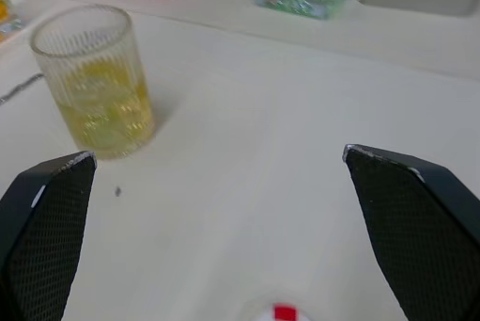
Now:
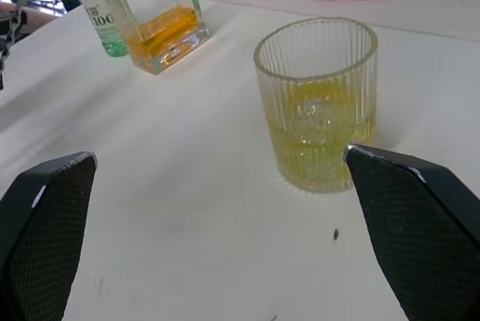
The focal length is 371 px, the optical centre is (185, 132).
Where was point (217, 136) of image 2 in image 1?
[23, 119]
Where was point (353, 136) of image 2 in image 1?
[128, 107]
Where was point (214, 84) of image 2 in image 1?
[25, 72]
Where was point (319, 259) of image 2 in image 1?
[105, 212]
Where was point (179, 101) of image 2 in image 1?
out of view
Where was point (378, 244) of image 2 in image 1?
on the gripper
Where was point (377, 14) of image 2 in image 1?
[171, 9]
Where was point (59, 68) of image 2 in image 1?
out of view
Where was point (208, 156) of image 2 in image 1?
[13, 139]
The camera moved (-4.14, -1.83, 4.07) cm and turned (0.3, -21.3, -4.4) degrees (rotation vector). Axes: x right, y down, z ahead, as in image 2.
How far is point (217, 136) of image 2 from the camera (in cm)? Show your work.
Match in image 1: (23, 119)
Lens distortion: small
With the camera's turn undone = (23, 119) rotated by (-0.3, 21.3, 4.4) degrees = (171, 116)
Parallax in x = 171 - 217 = -46 px
Pixels from centre = 171 - 185 = -14 px
Depth = (focal length * move right - pixels from centre * move ahead) / parallax = (371 * (-4.14) - (-14) * 4.07) / (-46) = (-1535.94 - (-56.98)) / (-46) = -1478.96 / (-46) = 32.2 cm
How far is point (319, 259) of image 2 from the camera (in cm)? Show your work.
Match in image 1: (105, 212)
Lens distortion: small
With the camera's turn undone = (105, 212) rotated by (-0.3, 21.3, 4.4) degrees = (239, 212)
Parallax in x = 239 - 319 = -80 px
Pixels from centre = 239 - 185 = 54 px
Depth = (focal length * move right - pixels from centre * move ahead) / parallax = (371 * (-4.14) - 54 * 4.07) / (-80) = (-1535.94 - 219.78) / (-80) = -1755.72 / (-80) = 21.9 cm
